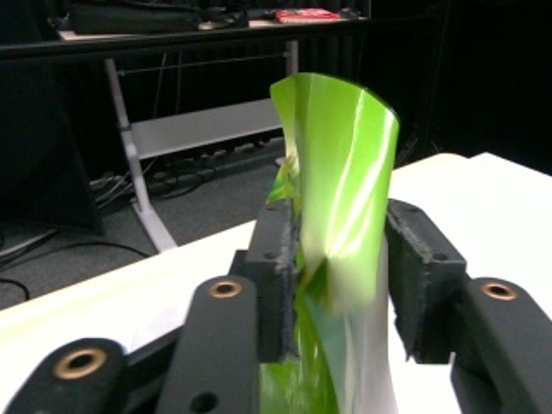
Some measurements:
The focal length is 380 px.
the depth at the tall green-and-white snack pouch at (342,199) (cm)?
8.6 cm
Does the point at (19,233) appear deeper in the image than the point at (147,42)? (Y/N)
Y
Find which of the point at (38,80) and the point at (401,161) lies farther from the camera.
the point at (401,161)
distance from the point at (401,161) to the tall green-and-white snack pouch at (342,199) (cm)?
158.6 cm
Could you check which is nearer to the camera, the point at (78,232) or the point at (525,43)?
the point at (525,43)
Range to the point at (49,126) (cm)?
113.8 cm
